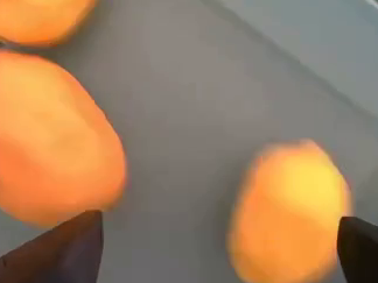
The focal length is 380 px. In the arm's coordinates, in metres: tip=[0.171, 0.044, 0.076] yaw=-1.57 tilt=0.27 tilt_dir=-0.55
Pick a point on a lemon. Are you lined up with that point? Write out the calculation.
Lemon: pixel (288, 219)
Where the gripper would land: (186, 177)
Gap right in the image ~ 0.036 m
Gap up in the image ~ -0.010 m
Image right, in the arm's axes = (cos(yaw), sin(yaw)) = (cos(-1.57), sin(-1.57)) = (0.001, -1.000)
Image up, in the arm's axes = (-sin(yaw), cos(yaw)) = (1.000, 0.001)
Move = gap right * image right + gap up * image up = 0.036 * (0.001, -1.000) + (-0.010) * (1.000, 0.001) = (-0.010, -0.036) m
Goal = tip + move = (0.171, 0.044) + (-0.010, -0.036) = (0.161, 0.008) m
Length of the move = sqrt((-0.010)**2 + (-0.036)**2) = 0.037 m
Lined up (within 0.02 m)? 0.037 >= 0.02, so no
